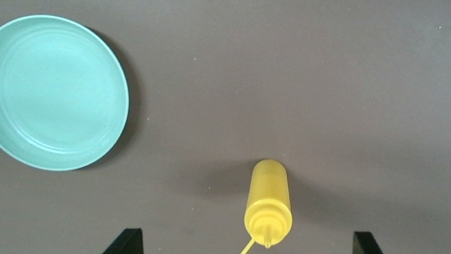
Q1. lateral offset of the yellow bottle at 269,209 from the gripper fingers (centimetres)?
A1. right: 0.8

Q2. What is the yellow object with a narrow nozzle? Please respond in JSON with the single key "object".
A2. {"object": "squeeze bottle"}

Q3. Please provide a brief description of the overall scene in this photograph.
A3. A mint-green plate and a yellow squeeze bottle rest on a plain grey surface. The dark tips of a gripper are visible along the bottom edge, and most of the surface is otherwise empty.

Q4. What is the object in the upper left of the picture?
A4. A mint-green plate

